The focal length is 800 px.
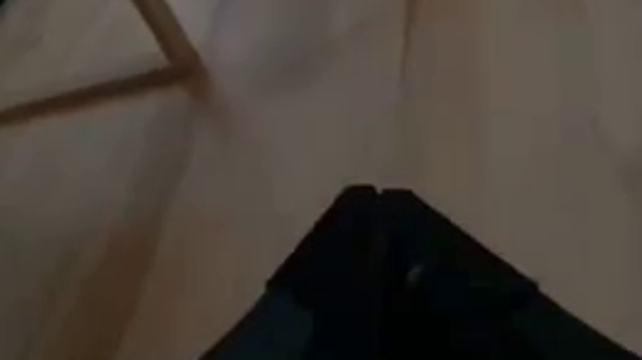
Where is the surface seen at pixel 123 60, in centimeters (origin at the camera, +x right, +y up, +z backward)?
(-13.0, 7.9, -51.7)

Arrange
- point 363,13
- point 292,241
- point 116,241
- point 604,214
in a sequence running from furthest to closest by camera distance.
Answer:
point 363,13 → point 116,241 → point 292,241 → point 604,214

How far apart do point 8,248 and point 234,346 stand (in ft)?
1.273

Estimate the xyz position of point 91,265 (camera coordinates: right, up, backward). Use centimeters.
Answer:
(-10.9, -4.0, -38.4)

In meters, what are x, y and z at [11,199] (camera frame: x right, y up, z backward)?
(-0.176, -0.010, -0.453)

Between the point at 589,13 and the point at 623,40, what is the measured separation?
2.9 centimetres

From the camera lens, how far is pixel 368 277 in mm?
79

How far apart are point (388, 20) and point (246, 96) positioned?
88 mm

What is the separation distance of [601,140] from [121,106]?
0.942 feet

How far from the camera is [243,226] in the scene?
36.1 cm

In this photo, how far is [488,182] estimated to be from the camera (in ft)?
1.051

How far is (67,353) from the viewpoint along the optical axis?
0.348 m

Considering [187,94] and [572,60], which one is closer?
[572,60]

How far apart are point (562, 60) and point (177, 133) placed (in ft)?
0.677

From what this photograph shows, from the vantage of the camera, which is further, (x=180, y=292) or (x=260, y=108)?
(x=260, y=108)

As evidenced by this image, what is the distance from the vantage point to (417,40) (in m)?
0.408

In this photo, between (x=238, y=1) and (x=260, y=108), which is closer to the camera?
(x=260, y=108)

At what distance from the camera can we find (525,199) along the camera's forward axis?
30.7cm

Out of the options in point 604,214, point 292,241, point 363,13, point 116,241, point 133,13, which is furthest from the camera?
point 133,13

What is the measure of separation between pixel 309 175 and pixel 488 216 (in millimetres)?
93

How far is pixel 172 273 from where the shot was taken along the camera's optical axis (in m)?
0.357

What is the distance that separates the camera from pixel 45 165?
0.465 m

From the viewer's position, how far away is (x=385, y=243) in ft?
0.290
